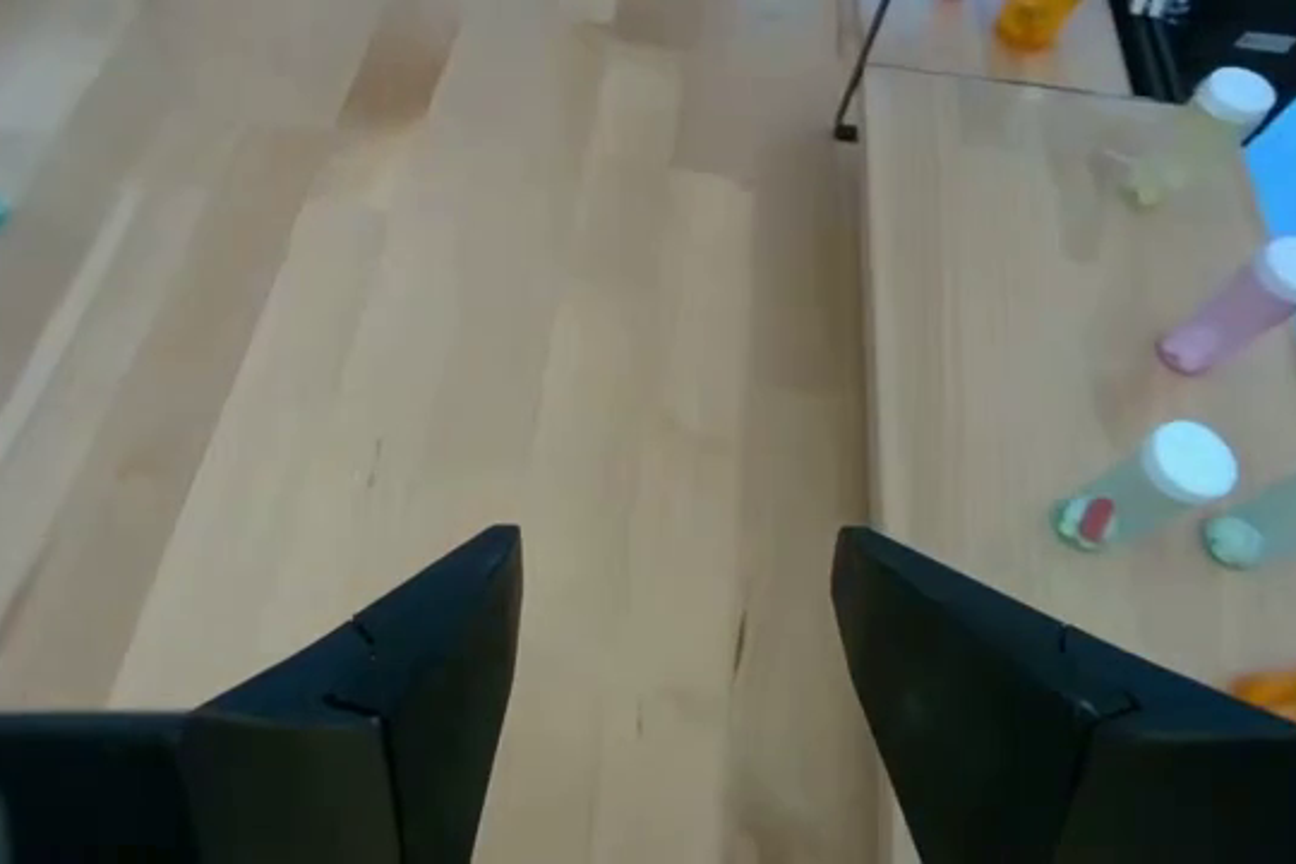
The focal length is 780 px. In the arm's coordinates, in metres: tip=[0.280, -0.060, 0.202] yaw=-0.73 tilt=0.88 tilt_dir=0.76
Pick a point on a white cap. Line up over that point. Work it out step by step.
White cap: pixel (1186, 454)
Where the gripper would land: (578, 769)
Offset right in the image: about 0.184 m
Offset up in the image: about 0.080 m
Image right, in the arm's axes = (cos(yaw), sin(yaw)) = (cos(-0.73), sin(-0.73)) = (0.745, -0.667)
Image up, in the arm's axes = (-sin(yaw), cos(yaw)) = (0.667, 0.745)
Move = offset right * image right + offset up * image up = 0.184 * (0.745, -0.667) + 0.080 * (0.667, 0.745) = (0.190, -0.063) m
New position = tip + move = (0.280, -0.060) + (0.190, -0.063) = (0.470, -0.123) m
Length of the move = sqrt(0.190^2 + (-0.063)^2) = 0.200 m
Lined up to begin with (within 0.02 m)? 0.200 >= 0.02, so no
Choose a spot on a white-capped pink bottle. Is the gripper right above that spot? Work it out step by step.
White-capped pink bottle: pixel (1287, 277)
Where the gripper would land: (578, 769)
Offset right in the image: about 0.247 m
Offset up in the image: about 0.153 m
Image right, in the arm's axes = (cos(yaw), sin(yaw)) = (cos(-0.73), sin(-0.73)) = (0.745, -0.667)
Image up, in the arm's axes = (-sin(yaw), cos(yaw)) = (0.667, 0.745)
Move = offset right * image right + offset up * image up = 0.247 * (0.745, -0.667) + 0.153 * (0.667, 0.745) = (0.286, -0.051) m
New position = tip + move = (0.280, -0.060) + (0.286, -0.051) = (0.566, -0.111) m
Length of the move = sqrt(0.286^2 + (-0.051)^2) = 0.291 m
Lined up (within 0.02 m)? 0.291 >= 0.02, so no
